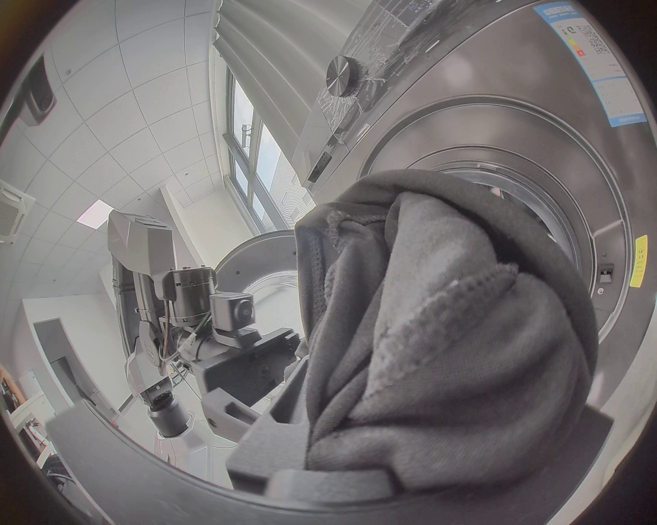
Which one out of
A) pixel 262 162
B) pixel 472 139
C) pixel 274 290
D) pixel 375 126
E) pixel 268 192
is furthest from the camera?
pixel 268 192

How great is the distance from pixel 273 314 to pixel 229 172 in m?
4.006

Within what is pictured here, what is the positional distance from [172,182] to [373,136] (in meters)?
3.630

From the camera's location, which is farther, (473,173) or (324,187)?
(324,187)

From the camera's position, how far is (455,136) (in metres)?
0.137

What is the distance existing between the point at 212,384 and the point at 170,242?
0.700 feet

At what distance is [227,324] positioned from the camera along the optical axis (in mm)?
129

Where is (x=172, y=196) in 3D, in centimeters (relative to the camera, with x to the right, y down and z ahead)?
(-277.8, -117.7, 240.6)

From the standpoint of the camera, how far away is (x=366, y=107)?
0.590 feet

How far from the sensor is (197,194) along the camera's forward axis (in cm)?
307.2

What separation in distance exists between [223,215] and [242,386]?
4.031m

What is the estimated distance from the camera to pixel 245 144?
196.0 cm

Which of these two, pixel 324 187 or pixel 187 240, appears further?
pixel 187 240

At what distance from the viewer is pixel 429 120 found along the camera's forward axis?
14.5 centimetres

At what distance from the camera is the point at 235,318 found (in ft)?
0.427

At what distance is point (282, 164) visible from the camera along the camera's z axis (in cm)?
183.3

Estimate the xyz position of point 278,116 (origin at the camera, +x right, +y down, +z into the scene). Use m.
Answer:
(-0.309, -0.887, 0.869)

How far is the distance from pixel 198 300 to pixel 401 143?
0.299 meters

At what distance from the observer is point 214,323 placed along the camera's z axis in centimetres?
13.7

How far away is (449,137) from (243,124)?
2435mm

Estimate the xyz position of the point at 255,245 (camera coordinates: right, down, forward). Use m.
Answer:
(-0.150, -0.033, 0.348)

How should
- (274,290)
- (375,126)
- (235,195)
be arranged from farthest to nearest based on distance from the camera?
(235,195) → (274,290) → (375,126)

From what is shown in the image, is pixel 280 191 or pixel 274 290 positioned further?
pixel 280 191
